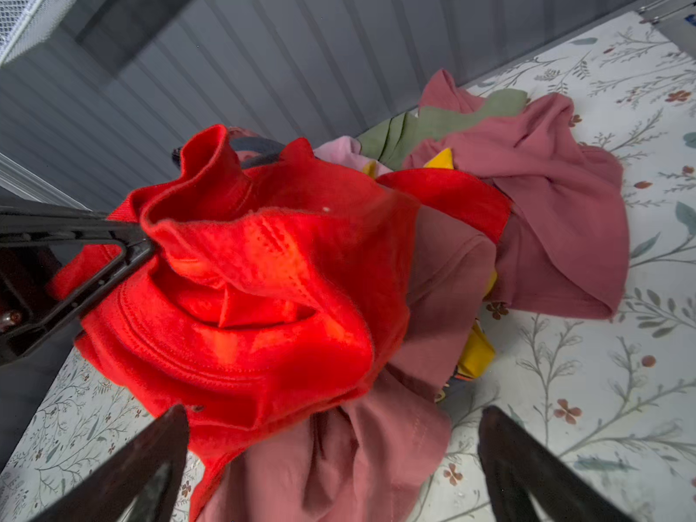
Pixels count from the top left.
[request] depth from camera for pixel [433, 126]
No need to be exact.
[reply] 370 millimeters.
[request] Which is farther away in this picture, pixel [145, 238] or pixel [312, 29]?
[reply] Pixel [312, 29].
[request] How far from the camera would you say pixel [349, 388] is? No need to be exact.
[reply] 134 millimeters.
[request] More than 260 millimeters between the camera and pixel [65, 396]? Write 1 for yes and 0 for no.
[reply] 1
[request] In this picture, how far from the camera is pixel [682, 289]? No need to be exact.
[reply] 209 millimeters.
